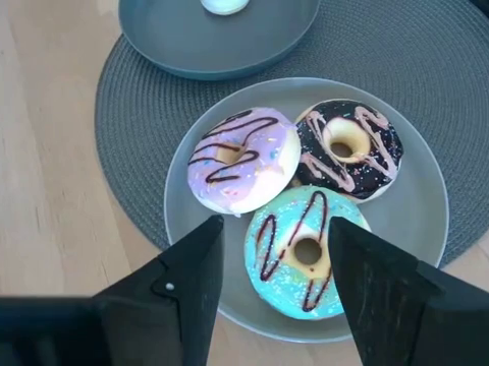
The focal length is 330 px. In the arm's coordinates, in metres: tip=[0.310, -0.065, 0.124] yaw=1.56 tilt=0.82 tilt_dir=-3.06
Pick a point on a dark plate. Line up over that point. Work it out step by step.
Dark plate: pixel (204, 46)
Where the gripper would land: (281, 288)
Offset right in the picture ≈ -0.065 m
Offset up in the picture ≈ 0.227 m
Picture right, in the arm's axes = (cos(yaw), sin(yaw)) = (cos(1.56), sin(1.56)) = (0.011, 1.000)
Picture up, in the arm's axes = (-sin(yaw), cos(yaw)) = (-1.000, 0.011)
Move = offset right × picture right + offset up × picture up = -0.065 × (0.011, 1.000) + 0.227 × (-1.000, 0.011) = (-0.228, -0.063) m
Target = tip + move = (0.310, -0.065) + (-0.228, -0.063) = (0.082, -0.128) m
Distance to move = √((-0.228)² + (-0.063)²) = 0.237 m
Lined up before the move (within 0.02 m)? 0.237 ≥ 0.02, so no
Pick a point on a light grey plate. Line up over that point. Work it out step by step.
Light grey plate: pixel (405, 215)
Where the gripper would land: (281, 288)
Offset right in the picture ≈ 0.089 m
Offset up in the picture ≈ 0.053 m
Picture right, in the arm's axes = (cos(yaw), sin(yaw)) = (cos(1.56), sin(1.56)) = (0.011, 1.000)
Picture up, in the arm's axes = (-sin(yaw), cos(yaw)) = (-1.000, 0.011)
Move = offset right × picture right + offset up × picture up = 0.089 × (0.011, 1.000) + 0.053 × (-1.000, 0.011) = (-0.052, 0.090) m
Target = tip + move = (0.310, -0.065) + (-0.052, 0.090) = (0.258, 0.025) m
Distance to move = √((-0.052)² + 0.090²) = 0.104 m
Lined up before the move (within 0.02 m)? 0.104 ≥ 0.02, so no
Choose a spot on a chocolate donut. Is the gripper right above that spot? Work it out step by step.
Chocolate donut: pixel (351, 153)
Where the gripper would land: (281, 288)
Offset right in the picture ≈ 0.054 m
Offset up in the picture ≈ 0.097 m
Picture right, in the arm's axes = (cos(yaw), sin(yaw)) = (cos(1.56), sin(1.56)) = (0.011, 1.000)
Picture up, in the arm's axes = (-sin(yaw), cos(yaw)) = (-1.000, 0.011)
Move = offset right × picture right + offset up × picture up = 0.054 × (0.011, 1.000) + 0.097 × (-1.000, 0.011) = (-0.096, 0.055) m
Target = tip + move = (0.310, -0.065) + (-0.096, 0.055) = (0.214, -0.010) m
Distance to move = √((-0.096)² + 0.055²) = 0.111 m
Lined up (within 0.02 m)? 0.111 ≥ 0.02, so no
